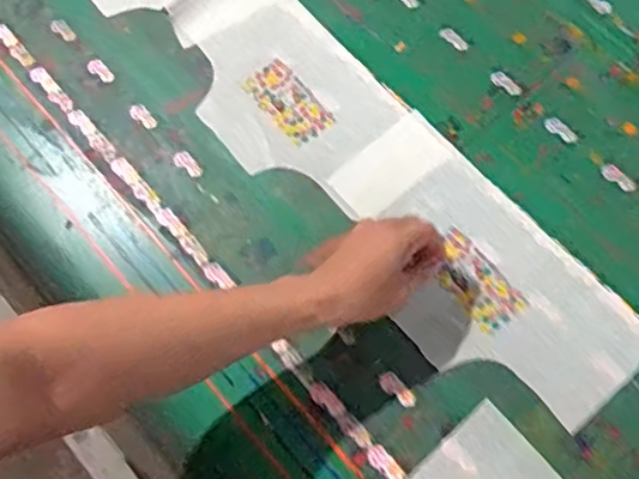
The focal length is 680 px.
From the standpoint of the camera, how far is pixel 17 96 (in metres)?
0.740

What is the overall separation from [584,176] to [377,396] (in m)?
0.297

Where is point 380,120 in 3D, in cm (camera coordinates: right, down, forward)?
(6.4, -12.4, 70.1)

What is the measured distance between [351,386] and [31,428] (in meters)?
0.270

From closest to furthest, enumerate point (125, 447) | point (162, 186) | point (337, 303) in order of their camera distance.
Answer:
point (337, 303) → point (125, 447) → point (162, 186)

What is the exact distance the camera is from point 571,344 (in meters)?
0.600

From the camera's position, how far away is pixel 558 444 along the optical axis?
0.577 metres

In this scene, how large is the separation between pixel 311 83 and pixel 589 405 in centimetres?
41.7

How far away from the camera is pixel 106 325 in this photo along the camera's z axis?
0.472m

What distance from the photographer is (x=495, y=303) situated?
0.622m

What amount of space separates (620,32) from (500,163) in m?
0.211

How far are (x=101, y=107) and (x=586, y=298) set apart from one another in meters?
0.521

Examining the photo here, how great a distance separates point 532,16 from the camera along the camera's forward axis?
2.388ft

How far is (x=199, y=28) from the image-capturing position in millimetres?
744

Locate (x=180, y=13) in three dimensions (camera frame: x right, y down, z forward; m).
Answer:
(-0.149, -0.245, 0.748)

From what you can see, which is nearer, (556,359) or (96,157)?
(556,359)

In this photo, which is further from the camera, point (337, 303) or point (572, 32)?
point (572, 32)

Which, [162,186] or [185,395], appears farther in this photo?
[162,186]

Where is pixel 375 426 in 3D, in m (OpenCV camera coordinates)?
(0.050, 0.162, 0.595)

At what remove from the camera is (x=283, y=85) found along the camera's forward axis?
72.1 cm

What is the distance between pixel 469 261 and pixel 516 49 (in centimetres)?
24.5

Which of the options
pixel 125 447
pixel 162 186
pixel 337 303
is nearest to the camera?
pixel 337 303

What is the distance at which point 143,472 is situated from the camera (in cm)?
59.9
